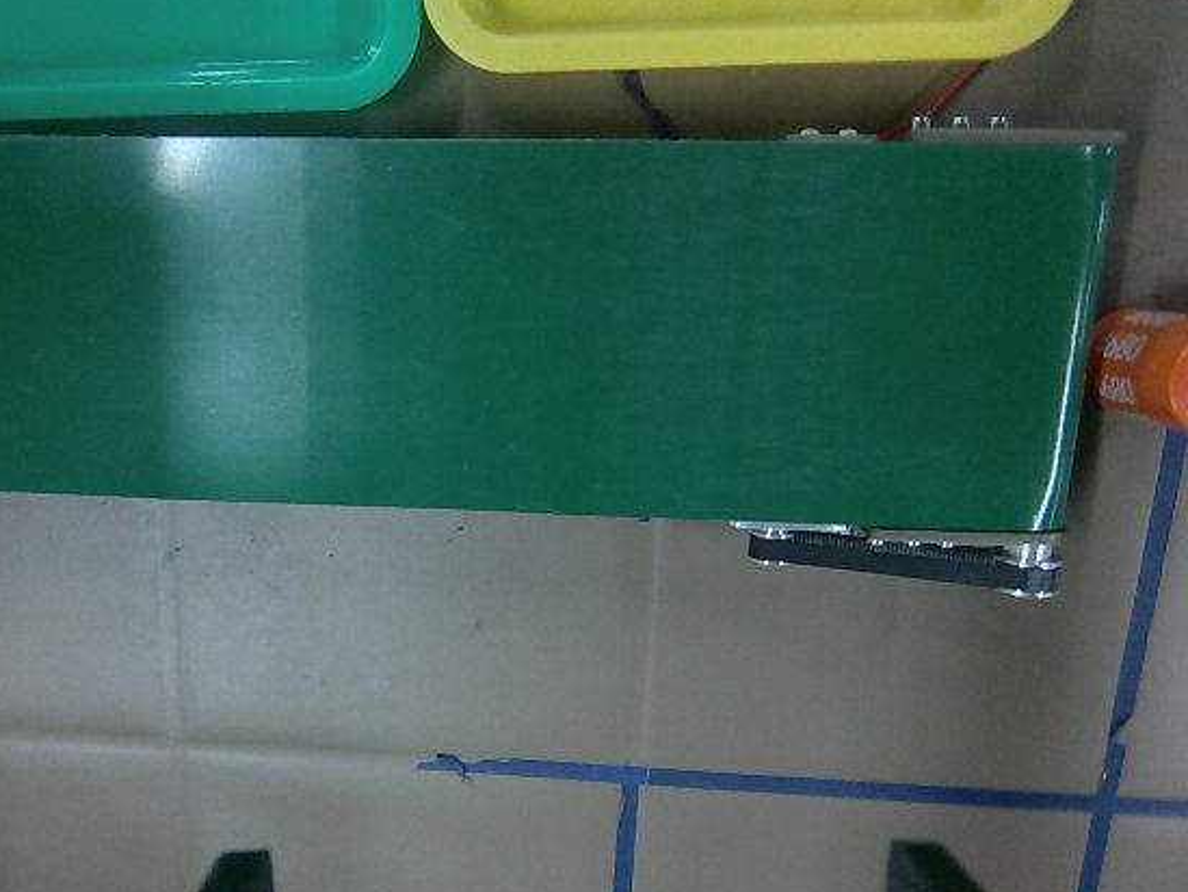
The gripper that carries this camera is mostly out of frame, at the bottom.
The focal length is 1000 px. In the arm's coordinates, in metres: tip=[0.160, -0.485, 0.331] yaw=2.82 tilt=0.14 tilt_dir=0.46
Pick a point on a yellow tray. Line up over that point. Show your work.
Yellow tray: at (498, 27)
Going straight down, the gripper lands at: (592, 495)
Offset right in the image ≈ -0.039 m
Offset up in the image ≈ 0.207 m
Image right, in the arm's axes = (cos(yaw), sin(yaw)) = (cos(2.82), sin(2.82)) = (-0.949, 0.316)
Image up, in the arm's axes = (-sin(yaw), cos(yaw)) = (-0.316, -0.949)
Move = offset right × image right + offset up × image up = -0.039 × (-0.949, 0.316) + 0.207 × (-0.316, -0.949) = (-0.028, -0.209) m
Goal = tip + move = (0.160, -0.485) + (-0.028, -0.209) = (0.132, -0.694) m
Distance to move = √((-0.028)² + (-0.209)²) = 0.211 m
Lined up before the move (within 0.02 m)? 0.211 ≥ 0.02, so no
